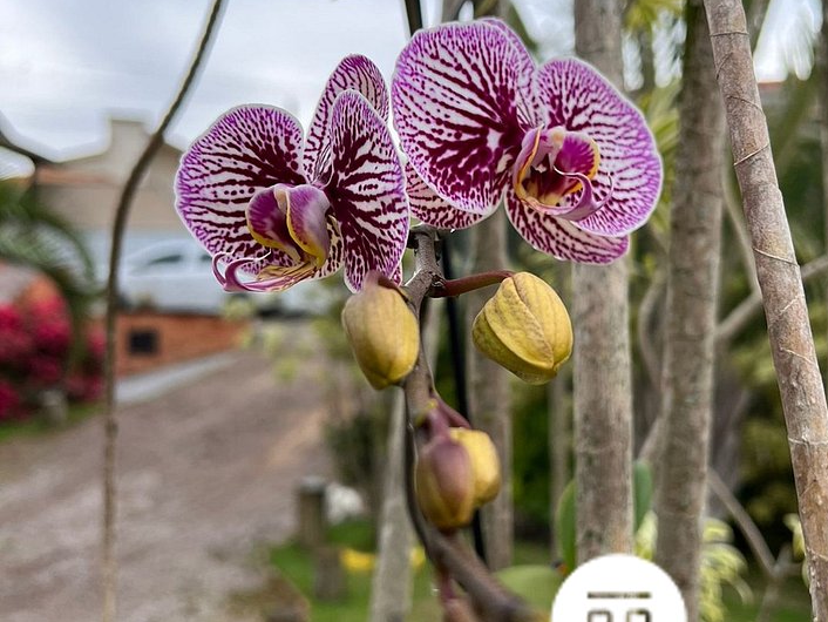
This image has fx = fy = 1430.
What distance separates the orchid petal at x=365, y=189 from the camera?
About 0.410m.
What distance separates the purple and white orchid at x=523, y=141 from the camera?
About 0.445m.
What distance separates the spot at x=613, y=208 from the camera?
About 0.463m.
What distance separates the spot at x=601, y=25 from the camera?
About 0.615m.
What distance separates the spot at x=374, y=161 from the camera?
About 0.404m.
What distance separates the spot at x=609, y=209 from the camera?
About 0.463m.
